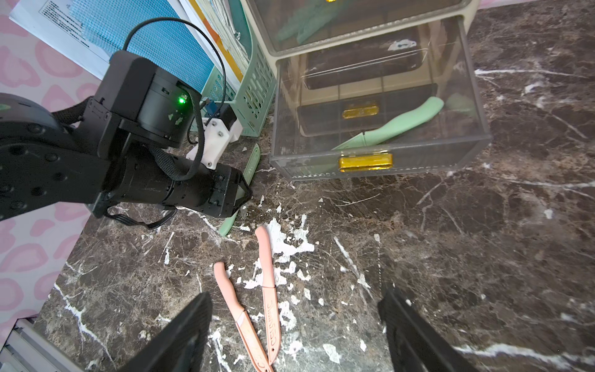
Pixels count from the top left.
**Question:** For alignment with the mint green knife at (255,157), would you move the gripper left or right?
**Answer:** Left.

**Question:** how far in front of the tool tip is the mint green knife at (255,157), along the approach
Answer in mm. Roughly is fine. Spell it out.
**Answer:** Three hundred seventeen millimetres.

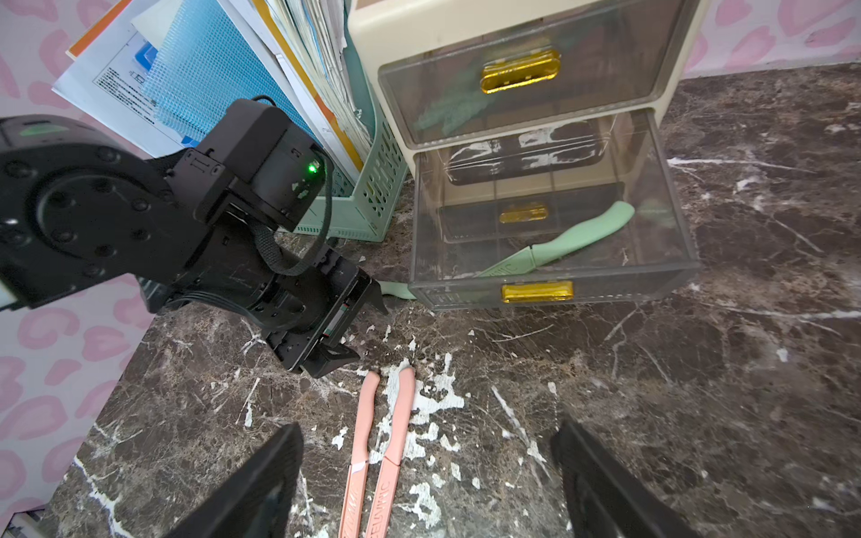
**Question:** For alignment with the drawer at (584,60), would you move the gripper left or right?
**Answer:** Right.

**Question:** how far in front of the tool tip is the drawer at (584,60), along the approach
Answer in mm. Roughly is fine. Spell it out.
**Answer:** One hundred sixty-seven millimetres.

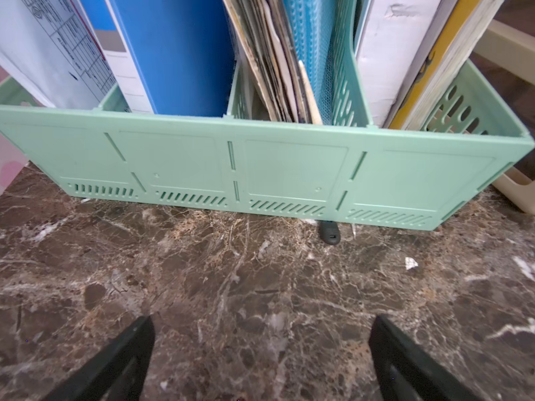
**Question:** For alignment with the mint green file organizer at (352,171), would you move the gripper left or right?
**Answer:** Right.

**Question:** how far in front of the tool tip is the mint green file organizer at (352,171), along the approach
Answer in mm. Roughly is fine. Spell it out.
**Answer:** Seventy-four millimetres.

